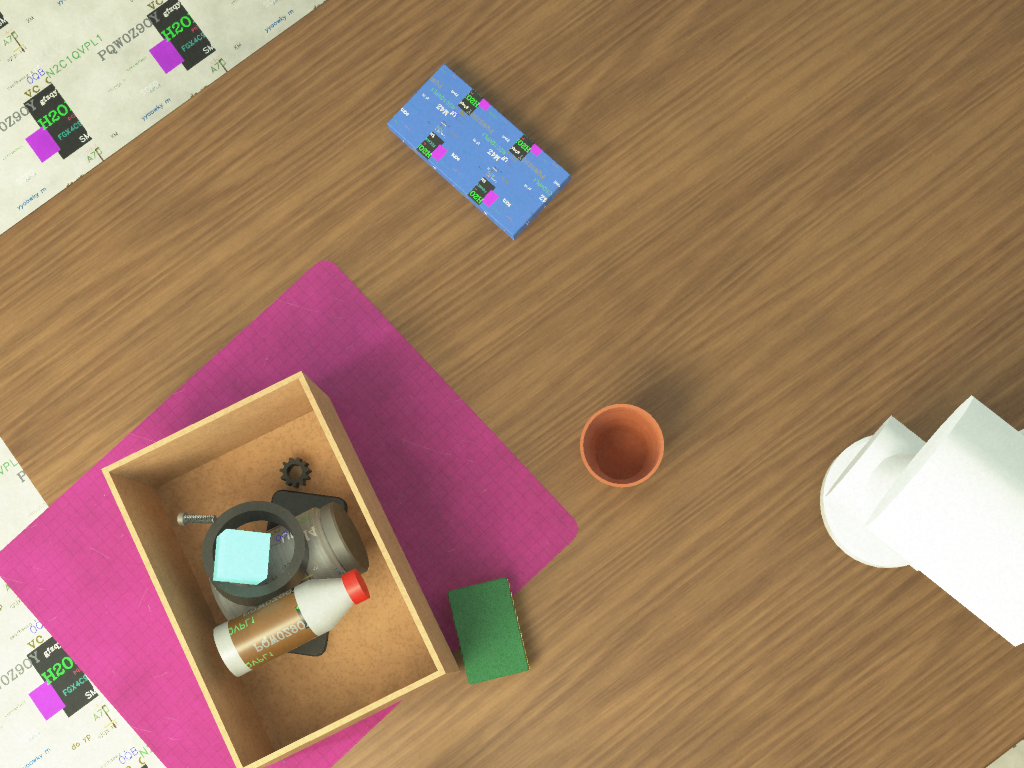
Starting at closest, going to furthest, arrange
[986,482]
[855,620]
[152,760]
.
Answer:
[986,482], [855,620], [152,760]

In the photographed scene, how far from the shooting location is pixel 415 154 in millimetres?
1781

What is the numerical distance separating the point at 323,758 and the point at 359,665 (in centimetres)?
9.5

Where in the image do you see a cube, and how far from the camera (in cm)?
[241, 557], 156.3 cm

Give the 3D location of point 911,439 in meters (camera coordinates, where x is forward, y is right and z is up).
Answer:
(1.580, 0.361, -0.050)

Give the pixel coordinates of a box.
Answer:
[479, 151]

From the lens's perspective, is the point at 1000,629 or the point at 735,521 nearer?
the point at 1000,629

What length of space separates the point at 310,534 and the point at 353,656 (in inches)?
5.81

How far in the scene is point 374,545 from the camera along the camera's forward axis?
5.643 feet

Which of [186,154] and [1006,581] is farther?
[186,154]

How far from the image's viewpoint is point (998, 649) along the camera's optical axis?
1680mm

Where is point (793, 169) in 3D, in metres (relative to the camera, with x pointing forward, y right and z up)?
(1.761, 0.283, 0.216)

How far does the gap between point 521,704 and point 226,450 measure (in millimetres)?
382

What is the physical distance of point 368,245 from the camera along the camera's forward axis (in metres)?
1.769

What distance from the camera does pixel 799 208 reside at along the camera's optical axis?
5.755ft

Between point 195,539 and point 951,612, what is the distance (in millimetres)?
741

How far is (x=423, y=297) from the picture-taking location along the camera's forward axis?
1759 mm

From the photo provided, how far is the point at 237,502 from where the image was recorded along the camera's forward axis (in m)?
1.733

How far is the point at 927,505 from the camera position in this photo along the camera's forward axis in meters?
0.960
